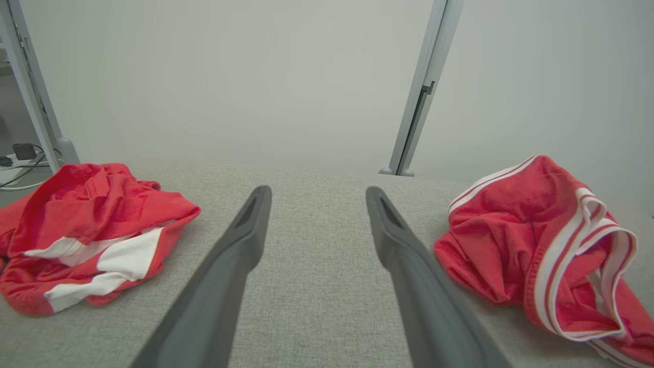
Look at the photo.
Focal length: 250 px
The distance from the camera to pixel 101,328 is 18 cm.
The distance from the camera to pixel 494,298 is 21 cm.
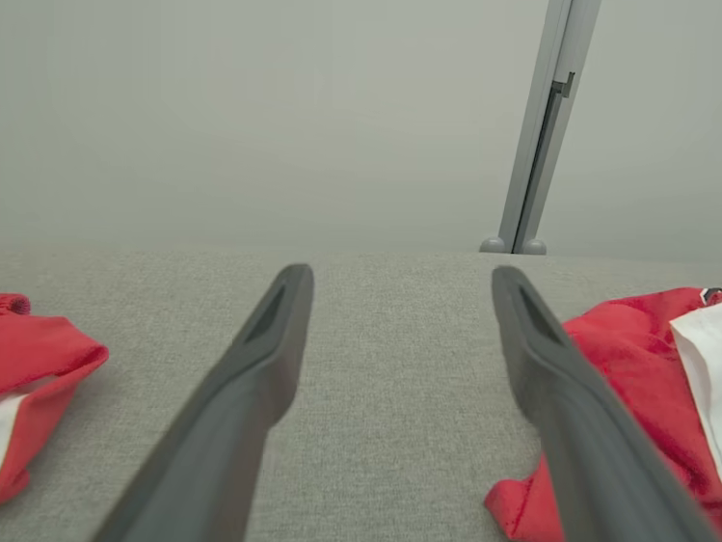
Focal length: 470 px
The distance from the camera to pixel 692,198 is 70 cm.
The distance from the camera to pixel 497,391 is 27 cm.
